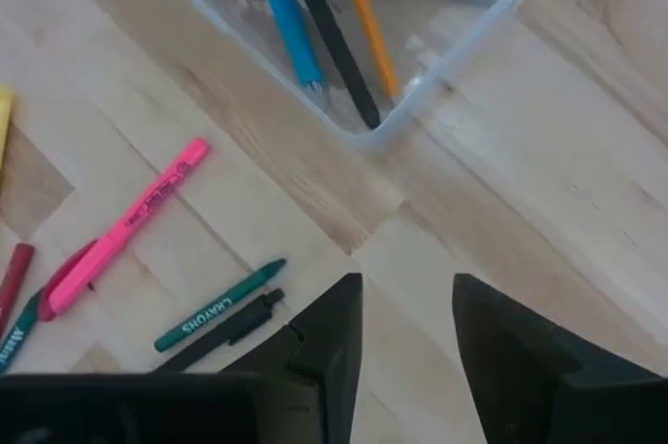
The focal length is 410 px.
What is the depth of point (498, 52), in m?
0.221
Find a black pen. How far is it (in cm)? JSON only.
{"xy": [250, 317], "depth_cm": 22.4}
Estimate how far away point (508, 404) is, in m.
0.074
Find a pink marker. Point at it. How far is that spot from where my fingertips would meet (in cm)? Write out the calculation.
Where the fingertips would meet: pixel (410, 290), depth ≈ 10.9 cm
Pink marker: pixel (109, 245), depth ≈ 23.1 cm
Forward = object depth − fingertip depth = 23.1 − 10.9 = 12.2 cm
Right of the fingertips ≈ -15.7 cm
Down from the fingertips ≈ -0.4 cm
Straight-line distance = √(forward² + right² + down²) = √(12.2² + (-15.7)² + (-0.4)²) = 19.9 cm
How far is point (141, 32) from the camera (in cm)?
24.2
